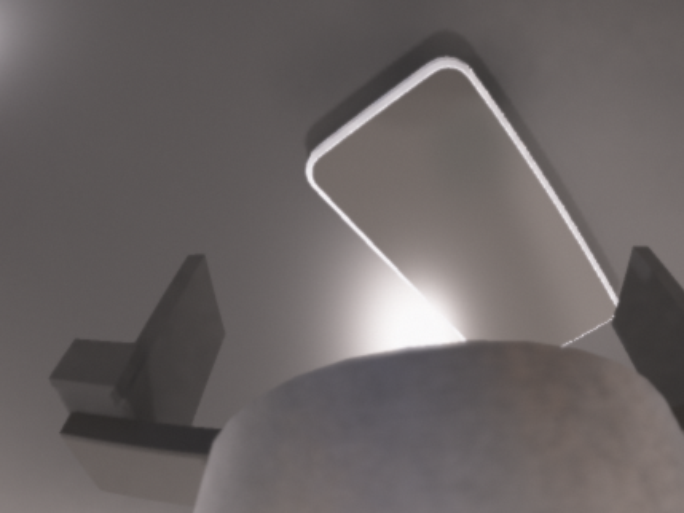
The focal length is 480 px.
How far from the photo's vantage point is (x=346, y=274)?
0.658ft

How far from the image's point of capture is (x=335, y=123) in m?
0.163

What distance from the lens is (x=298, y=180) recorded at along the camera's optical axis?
6.97 inches

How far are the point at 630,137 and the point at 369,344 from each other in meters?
0.146

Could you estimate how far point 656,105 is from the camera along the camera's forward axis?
14.3cm

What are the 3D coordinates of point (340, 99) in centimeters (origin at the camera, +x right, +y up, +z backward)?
(-0.1, 5.3, -15.7)

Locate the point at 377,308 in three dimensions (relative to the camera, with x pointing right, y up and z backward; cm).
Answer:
(1.5, -2.3, -21.0)

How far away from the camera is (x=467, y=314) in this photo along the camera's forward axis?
19.7 cm

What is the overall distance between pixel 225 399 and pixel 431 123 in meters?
0.191

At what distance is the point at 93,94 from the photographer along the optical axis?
163 mm

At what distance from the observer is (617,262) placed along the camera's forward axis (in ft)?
0.602

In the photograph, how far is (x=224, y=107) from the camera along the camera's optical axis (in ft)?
0.534

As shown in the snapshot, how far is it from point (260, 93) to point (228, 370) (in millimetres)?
148

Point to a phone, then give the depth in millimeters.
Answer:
(463, 211), 168 millimeters
